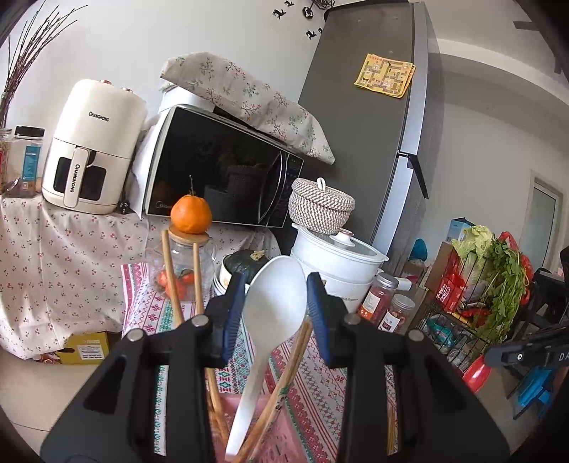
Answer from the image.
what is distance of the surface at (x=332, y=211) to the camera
0.495 m
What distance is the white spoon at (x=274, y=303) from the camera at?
0.130 m
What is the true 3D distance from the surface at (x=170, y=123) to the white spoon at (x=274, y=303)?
0.415 m
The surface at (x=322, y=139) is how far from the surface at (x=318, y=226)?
0.319 m
